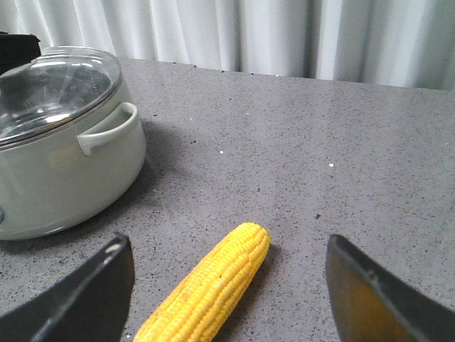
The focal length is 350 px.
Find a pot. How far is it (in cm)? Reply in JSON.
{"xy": [73, 139], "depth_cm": 34.2}
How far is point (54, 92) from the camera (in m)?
0.491
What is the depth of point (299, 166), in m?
0.460
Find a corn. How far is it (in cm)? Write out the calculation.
Position in the image: (192, 315)
Endpoints: (188, 275), (230, 313)
Size in pixels = sqrt((230 - 188)**2 + (313 - 275)**2) = 57 px
True size ~ 4.7 cm
Depth = focal length * true size / size in pixels = 350 * 4.7 / 57 = 28.9 cm
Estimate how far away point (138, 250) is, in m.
0.376
